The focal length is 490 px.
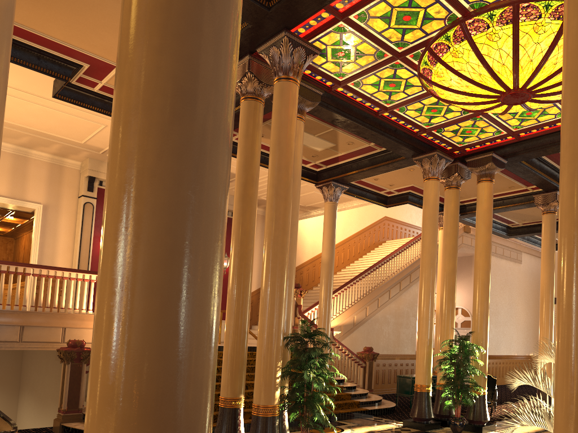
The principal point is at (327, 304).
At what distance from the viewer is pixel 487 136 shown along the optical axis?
10306 mm

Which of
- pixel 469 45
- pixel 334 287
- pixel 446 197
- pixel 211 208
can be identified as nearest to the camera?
pixel 211 208

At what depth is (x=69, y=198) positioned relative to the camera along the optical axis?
13257mm

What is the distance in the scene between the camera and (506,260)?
22595 mm

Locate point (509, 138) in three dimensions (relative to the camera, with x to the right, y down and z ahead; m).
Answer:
(3.81, -3.49, 10.37)

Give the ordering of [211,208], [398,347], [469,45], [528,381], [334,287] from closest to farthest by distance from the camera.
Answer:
[211,208] < [528,381] < [469,45] < [398,347] < [334,287]

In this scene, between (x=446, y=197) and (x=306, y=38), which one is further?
(x=446, y=197)

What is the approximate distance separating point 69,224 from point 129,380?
45.4 ft

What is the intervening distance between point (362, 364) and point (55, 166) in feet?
32.5

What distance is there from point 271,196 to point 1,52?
3225 millimetres

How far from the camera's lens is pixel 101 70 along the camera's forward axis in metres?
8.35

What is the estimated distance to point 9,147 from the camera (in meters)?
12.3

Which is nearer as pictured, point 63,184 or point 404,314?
point 63,184

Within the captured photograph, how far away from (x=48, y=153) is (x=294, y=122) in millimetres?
9226

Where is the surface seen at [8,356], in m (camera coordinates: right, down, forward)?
(-10.85, 1.78, 16.71)

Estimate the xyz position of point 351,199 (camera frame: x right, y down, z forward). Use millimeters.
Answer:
(734, -3366, 15784)

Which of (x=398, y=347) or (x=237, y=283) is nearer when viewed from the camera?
(x=237, y=283)

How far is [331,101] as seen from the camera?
8.75m

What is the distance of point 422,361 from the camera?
10375 millimetres

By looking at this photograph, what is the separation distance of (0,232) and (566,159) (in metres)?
17.6

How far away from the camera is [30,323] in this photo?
9228 mm

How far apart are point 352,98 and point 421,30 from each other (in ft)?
7.34

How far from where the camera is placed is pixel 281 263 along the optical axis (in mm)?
6597
